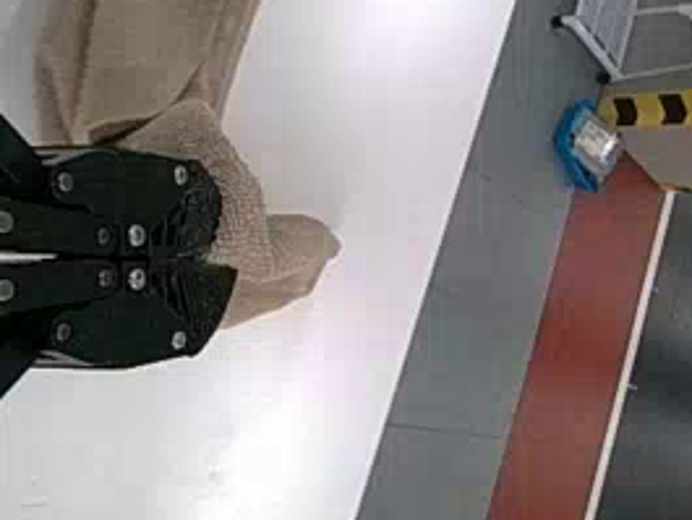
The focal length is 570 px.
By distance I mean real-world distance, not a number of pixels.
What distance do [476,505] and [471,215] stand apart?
104.7 cm

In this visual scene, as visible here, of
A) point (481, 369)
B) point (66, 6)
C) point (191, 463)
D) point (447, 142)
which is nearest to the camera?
point (66, 6)

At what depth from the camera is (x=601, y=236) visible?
2.340 metres

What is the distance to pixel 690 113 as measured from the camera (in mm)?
1897

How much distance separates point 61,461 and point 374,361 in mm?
247

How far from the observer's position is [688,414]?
328.0 cm

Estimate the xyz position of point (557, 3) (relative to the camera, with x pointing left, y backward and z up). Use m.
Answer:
(-0.763, -1.947, 0.928)

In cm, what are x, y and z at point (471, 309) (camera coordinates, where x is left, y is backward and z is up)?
(-41.7, -184.1, -16.4)

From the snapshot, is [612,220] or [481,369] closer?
[481,369]

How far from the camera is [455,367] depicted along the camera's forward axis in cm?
182.3

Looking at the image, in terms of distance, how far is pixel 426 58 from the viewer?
0.511 meters

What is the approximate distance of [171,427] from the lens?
0.412 metres

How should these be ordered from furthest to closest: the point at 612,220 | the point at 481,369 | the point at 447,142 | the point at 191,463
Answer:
the point at 612,220
the point at 481,369
the point at 447,142
the point at 191,463

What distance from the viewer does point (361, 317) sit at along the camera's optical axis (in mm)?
502

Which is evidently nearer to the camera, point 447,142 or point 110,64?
point 110,64

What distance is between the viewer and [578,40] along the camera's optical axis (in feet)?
6.706

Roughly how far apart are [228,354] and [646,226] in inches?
105.74

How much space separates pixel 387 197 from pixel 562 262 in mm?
1852

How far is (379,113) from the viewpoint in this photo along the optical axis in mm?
488

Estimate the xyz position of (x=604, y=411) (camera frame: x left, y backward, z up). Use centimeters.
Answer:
(-122.2, -254.3, -71.9)

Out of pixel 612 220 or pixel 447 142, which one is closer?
pixel 447 142

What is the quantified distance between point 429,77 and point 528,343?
174.3cm

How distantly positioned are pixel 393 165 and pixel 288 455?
0.853ft
